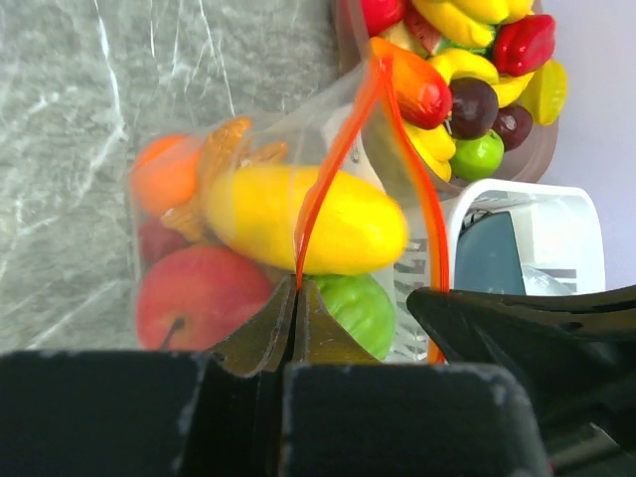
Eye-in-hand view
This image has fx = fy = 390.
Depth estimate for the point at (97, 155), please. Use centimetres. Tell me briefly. Close to 32.5 cm.
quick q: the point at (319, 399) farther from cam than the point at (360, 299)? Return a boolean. False
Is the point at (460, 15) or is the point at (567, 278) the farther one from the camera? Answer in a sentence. The point at (567, 278), it's more distant.
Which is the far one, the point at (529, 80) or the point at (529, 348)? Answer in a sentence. The more distant is the point at (529, 80).
